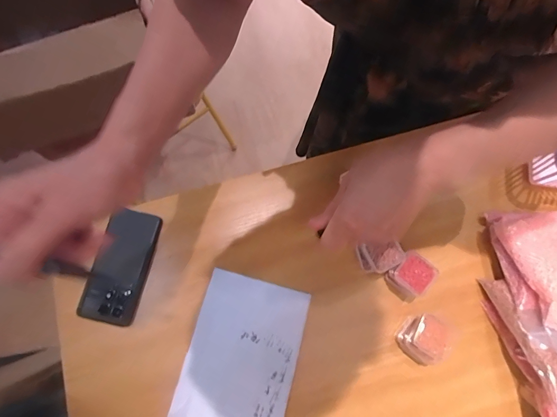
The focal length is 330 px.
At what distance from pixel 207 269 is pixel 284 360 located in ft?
0.536

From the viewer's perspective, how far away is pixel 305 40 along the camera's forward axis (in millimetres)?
1389

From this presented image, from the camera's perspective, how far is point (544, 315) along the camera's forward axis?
399 millimetres

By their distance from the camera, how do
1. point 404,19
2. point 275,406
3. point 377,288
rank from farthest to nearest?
1. point 377,288
2. point 275,406
3. point 404,19

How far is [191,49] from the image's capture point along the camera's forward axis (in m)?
0.299

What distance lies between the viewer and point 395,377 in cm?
43.7

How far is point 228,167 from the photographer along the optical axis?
51.15 inches

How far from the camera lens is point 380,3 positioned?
27.2cm

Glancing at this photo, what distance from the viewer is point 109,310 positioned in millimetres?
454

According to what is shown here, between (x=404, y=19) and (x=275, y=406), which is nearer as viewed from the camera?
(x=404, y=19)

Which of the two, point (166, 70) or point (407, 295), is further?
point (407, 295)

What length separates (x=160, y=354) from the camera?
1.458 ft

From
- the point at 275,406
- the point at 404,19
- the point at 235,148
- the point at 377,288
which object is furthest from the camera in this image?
the point at 235,148

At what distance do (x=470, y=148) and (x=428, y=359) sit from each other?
0.293 metres

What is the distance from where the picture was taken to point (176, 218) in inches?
19.74

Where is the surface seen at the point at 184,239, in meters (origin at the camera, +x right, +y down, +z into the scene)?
(-0.143, 0.047, 0.498)

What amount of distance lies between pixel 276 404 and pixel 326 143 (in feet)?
1.632

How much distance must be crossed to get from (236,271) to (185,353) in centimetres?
12.9

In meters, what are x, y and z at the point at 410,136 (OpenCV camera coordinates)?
(0.207, -0.113, 0.514)

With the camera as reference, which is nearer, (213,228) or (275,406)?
(275,406)

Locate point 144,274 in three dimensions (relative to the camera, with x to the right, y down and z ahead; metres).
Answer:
(-0.196, 0.096, 0.475)

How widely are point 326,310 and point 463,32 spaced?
1.177 feet

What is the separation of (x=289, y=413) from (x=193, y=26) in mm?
463
